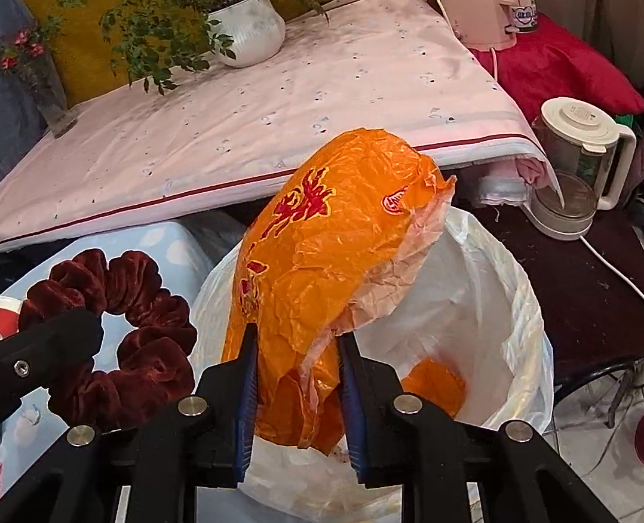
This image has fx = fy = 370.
**Give me the range from the camera to the spot at 342,166. Report lengths in centimetres.**
13.5

**distance camera the spot at 506,211
Report lengths in centimetres.**
62.1

**Camera distance of the spot at 367,279 (centimetres)?**
10.8

**Need depth of the spot at 20,203 from the camera. Report lengths in centimetres.**
62.6

